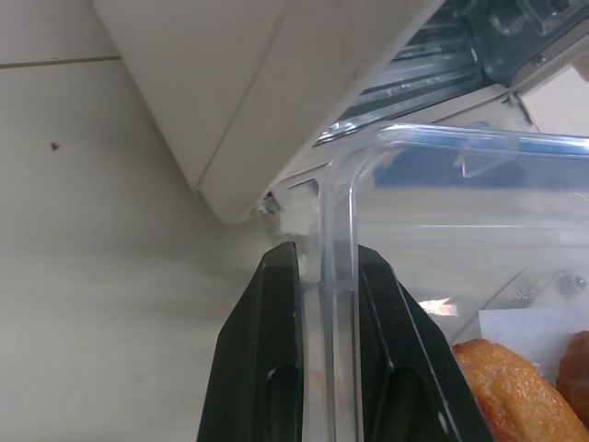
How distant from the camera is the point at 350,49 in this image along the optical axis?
75 mm

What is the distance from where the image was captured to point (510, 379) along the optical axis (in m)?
0.12

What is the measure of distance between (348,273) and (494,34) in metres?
0.24

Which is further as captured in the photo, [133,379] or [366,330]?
[133,379]

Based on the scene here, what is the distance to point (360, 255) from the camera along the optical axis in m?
0.08

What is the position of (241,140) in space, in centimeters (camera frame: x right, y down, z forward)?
(-1.6, -2.5, 10.9)

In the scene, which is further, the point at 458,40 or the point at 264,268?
the point at 458,40

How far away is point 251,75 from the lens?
95mm

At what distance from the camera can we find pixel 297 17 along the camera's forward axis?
79 mm

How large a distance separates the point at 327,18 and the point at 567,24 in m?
0.23

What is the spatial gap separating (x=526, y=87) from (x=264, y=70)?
236 mm

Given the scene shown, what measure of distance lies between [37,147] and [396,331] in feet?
0.53

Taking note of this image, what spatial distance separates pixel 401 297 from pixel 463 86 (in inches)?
8.07

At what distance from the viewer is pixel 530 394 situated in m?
0.12

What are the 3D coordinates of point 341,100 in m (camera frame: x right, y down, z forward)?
(0.011, -0.027, 0.082)

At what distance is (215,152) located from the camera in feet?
0.41

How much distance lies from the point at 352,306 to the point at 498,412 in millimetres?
82

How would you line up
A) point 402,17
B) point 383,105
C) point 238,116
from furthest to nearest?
point 383,105 → point 238,116 → point 402,17

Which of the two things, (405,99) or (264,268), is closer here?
(264,268)

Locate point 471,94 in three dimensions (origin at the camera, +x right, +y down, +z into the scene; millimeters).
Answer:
(113, -82, 229)

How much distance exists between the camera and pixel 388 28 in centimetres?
6.9

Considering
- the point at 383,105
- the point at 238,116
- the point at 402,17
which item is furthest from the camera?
the point at 383,105

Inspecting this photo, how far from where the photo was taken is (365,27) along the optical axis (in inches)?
2.80
